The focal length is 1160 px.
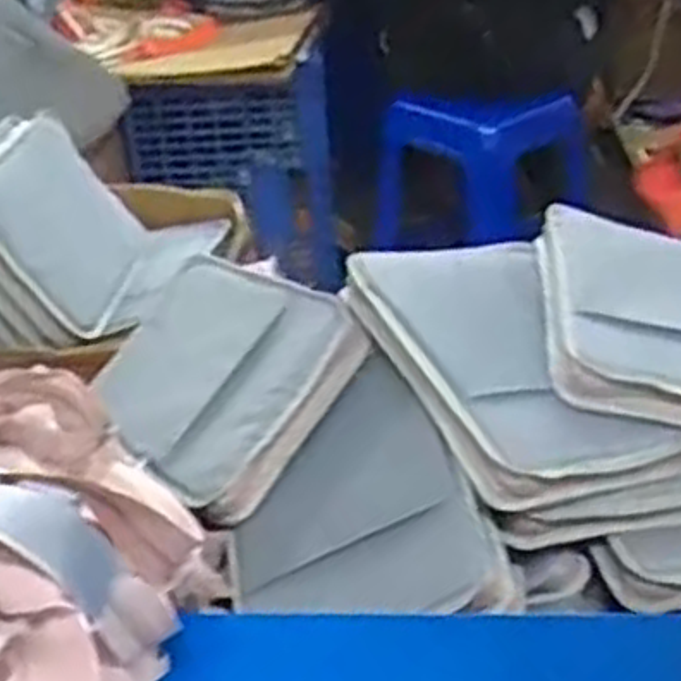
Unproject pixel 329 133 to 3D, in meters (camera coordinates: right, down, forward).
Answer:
(-0.024, -0.438, 2.469)

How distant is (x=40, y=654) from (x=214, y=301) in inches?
24.23

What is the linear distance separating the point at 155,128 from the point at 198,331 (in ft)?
4.561

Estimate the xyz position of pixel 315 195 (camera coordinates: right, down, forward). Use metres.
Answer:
(-0.053, -0.311, 2.496)

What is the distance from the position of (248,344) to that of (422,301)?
0.533 ft

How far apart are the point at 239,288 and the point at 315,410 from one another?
20.0 cm

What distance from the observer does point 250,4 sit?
2.490 meters

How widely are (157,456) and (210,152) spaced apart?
1.554 metres

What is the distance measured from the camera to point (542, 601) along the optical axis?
97.1 centimetres

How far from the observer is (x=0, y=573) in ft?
1.752

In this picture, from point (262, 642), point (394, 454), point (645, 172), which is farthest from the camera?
point (645, 172)

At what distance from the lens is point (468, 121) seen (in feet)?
8.321

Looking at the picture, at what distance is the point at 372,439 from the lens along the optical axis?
3.081 ft

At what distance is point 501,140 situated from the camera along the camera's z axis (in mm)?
2421

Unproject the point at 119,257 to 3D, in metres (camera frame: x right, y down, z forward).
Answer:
(-0.292, -0.110, 1.532)

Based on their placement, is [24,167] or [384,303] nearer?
[384,303]

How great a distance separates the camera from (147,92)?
2.376m

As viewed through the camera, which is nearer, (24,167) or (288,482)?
(288,482)

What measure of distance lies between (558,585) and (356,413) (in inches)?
8.76

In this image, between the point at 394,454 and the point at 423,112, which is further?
the point at 423,112

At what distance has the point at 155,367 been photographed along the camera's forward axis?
1.125 m

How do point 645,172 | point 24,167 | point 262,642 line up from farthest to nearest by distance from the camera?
point 645,172 → point 24,167 → point 262,642

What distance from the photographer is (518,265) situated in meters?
1.064
